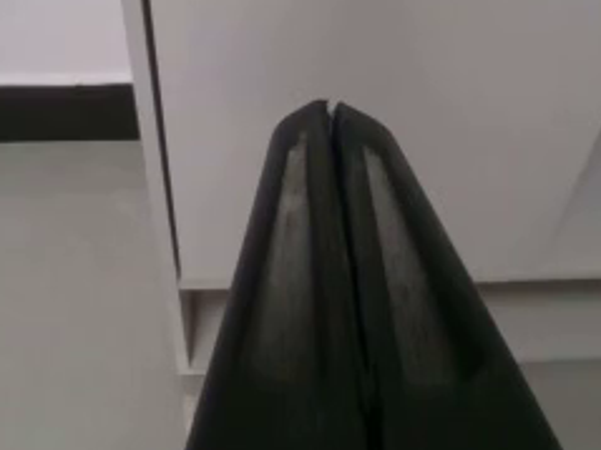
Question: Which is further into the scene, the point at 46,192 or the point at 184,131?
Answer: The point at 46,192

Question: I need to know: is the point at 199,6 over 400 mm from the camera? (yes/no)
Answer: No

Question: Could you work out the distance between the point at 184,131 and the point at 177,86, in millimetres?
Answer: 30 mm

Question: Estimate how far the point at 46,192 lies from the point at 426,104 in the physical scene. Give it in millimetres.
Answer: 385 mm

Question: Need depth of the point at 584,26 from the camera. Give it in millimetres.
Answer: 353 mm

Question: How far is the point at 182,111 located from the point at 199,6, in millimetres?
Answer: 62 mm

